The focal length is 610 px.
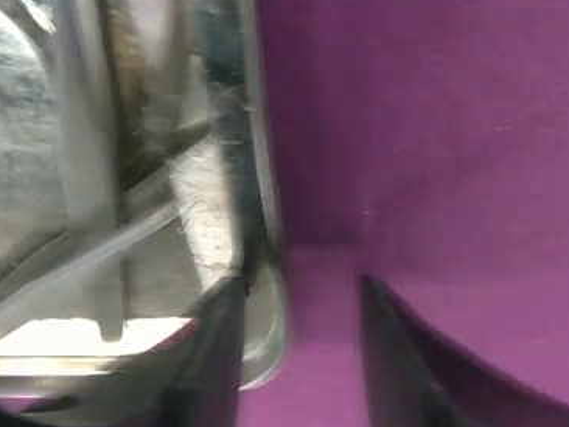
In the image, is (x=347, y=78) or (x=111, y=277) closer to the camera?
(x=347, y=78)

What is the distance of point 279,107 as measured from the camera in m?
0.110

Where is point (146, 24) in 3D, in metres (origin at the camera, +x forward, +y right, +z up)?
(0.097, -0.022, 0.030)

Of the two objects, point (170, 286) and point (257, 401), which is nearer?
point (170, 286)

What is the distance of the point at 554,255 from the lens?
5.48 inches

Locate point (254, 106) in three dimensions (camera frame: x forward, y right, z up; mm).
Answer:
(108, -5, 19)

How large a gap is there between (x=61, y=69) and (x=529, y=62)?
0.079 m

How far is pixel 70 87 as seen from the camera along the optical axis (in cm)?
10.6

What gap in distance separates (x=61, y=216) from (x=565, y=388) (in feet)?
0.504

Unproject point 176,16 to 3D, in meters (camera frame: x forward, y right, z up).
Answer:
(0.096, -0.017, 0.031)

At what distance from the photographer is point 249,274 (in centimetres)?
14.2

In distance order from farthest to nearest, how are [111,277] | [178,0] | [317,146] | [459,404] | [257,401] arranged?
[257,401], [111,277], [317,146], [178,0], [459,404]

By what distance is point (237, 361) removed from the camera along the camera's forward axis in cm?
13.1

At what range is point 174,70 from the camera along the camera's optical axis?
4.04 inches

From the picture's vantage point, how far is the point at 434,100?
0.109m

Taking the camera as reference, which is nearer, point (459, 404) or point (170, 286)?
point (459, 404)

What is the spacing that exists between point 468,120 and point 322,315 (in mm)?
70

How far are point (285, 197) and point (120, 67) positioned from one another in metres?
0.043

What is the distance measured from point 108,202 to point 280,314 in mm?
53

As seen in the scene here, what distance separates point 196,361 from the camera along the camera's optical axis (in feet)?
0.299

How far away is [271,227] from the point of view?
130mm

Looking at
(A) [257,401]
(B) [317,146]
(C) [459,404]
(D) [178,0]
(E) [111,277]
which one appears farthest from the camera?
(A) [257,401]
